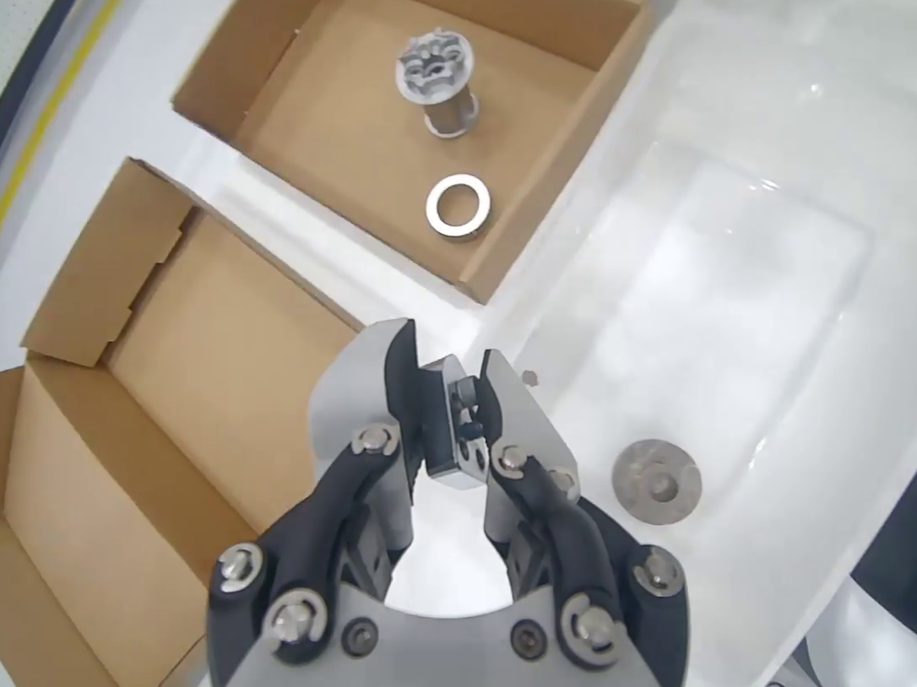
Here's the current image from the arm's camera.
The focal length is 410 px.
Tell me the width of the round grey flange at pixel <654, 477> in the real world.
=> 5.8 cm wide.
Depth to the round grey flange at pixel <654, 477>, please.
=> I'd say 25.3 cm.
